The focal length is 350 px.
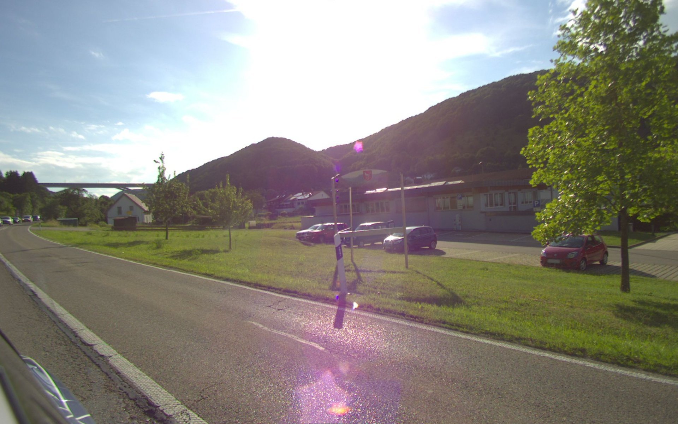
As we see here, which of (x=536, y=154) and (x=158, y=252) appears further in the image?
(x=158, y=252)

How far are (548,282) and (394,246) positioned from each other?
12.3 metres

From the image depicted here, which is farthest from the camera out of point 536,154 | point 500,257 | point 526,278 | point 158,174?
point 158,174

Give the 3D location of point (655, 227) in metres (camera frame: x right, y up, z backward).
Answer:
(27.73, -1.39, -30.38)

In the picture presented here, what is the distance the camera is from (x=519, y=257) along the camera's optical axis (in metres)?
19.7

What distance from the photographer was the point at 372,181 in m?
13.1

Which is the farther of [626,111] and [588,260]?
[588,260]

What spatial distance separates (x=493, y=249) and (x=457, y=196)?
14084mm

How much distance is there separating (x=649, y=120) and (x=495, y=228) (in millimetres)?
28716

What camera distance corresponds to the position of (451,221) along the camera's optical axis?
37997 millimetres

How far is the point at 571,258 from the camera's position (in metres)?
14.9

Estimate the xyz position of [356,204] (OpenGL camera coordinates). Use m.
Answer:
(3.27, 0.90, -50.74)

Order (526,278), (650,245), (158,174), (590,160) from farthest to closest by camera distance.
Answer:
(158,174) → (650,245) → (526,278) → (590,160)

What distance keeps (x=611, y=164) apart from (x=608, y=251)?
1142 centimetres

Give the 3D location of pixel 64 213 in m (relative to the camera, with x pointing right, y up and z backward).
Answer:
(-54.13, -0.57, -70.82)

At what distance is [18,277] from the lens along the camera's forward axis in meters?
9.15

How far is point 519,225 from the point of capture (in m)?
32.7

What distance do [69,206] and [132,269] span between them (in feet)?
264

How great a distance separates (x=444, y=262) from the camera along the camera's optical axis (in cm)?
1748

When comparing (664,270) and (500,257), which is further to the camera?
(500,257)

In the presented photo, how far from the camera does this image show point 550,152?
33.0 ft

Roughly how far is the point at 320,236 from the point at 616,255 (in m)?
20.7

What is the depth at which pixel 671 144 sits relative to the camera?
8.50 m
